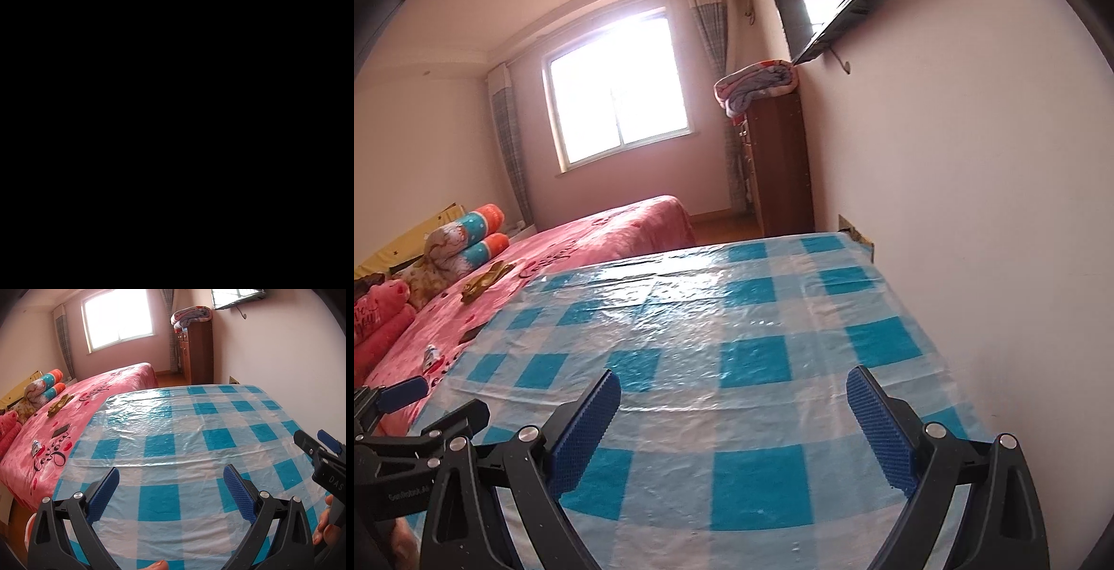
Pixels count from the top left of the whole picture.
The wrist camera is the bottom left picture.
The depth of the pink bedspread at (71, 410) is 0.725 m.
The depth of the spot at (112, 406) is 0.387 m.
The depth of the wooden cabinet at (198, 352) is 1.370 m.
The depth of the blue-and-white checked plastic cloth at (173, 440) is 0.252 m.
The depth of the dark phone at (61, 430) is 0.549 m.
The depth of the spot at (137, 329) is 2.003 m.
